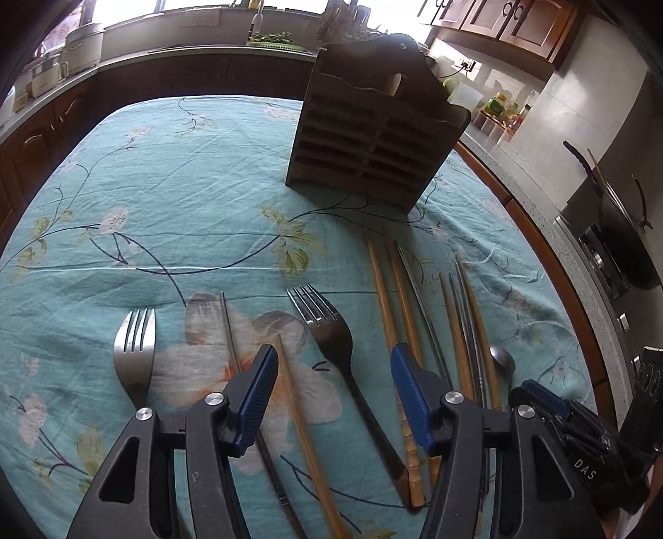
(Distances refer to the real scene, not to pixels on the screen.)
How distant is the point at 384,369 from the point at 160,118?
50.5cm

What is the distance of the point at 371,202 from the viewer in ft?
0.998

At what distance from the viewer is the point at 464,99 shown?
0.922 meters

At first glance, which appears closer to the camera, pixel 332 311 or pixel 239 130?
pixel 332 311

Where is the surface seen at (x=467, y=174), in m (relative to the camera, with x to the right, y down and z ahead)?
(0.315, -0.250, 0.507)

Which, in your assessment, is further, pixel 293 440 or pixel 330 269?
pixel 330 269

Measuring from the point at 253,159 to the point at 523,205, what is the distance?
58.1 centimetres

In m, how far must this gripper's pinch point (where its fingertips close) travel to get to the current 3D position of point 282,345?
0.059

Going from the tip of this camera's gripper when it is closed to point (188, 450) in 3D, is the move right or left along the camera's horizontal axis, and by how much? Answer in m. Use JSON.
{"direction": "left", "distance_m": 0.041}

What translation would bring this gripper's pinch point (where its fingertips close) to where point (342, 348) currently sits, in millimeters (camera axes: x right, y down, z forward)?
(8, 14, 59)

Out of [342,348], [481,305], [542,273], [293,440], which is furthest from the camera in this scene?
[542,273]

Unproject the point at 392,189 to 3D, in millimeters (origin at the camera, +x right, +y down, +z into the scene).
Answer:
(69, -106, 278)

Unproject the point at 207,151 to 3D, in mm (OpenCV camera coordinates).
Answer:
(-159, -168, 278)

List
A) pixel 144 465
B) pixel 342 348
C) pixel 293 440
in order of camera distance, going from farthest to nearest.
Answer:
pixel 342 348
pixel 293 440
pixel 144 465

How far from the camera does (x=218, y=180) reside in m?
0.252

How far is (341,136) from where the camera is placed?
22.7cm

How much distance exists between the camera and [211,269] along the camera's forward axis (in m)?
0.194

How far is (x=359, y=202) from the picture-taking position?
0.296m

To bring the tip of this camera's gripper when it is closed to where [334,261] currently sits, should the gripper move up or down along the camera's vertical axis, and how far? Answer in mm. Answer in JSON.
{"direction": "up", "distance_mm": 54}

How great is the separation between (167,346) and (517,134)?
1261 mm

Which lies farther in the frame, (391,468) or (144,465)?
(391,468)

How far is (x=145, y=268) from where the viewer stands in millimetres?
174

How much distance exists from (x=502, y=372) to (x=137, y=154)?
51.5 centimetres

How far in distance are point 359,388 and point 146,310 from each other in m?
0.167

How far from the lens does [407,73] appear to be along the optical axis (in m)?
0.202

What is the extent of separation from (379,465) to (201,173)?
12.84 inches

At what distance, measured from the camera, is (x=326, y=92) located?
0.622 feet
